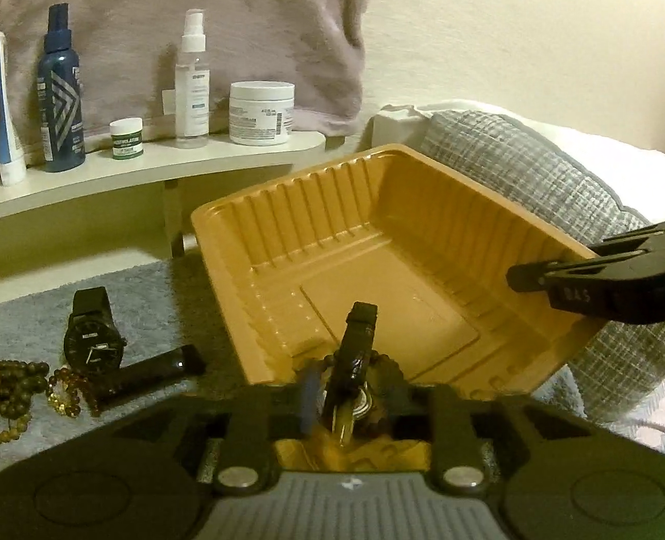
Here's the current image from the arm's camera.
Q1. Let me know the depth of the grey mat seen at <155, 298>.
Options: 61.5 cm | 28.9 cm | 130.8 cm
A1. 28.9 cm

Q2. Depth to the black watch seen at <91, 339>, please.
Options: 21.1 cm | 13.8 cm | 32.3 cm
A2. 21.1 cm

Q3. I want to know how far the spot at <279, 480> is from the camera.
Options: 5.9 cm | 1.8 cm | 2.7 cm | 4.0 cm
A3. 5.9 cm

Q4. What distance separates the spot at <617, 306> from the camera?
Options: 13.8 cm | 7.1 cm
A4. 13.8 cm

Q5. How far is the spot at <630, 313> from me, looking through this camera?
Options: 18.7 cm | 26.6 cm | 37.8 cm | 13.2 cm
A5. 13.2 cm

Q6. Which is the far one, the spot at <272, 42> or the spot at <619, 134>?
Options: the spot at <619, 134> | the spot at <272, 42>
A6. the spot at <619, 134>

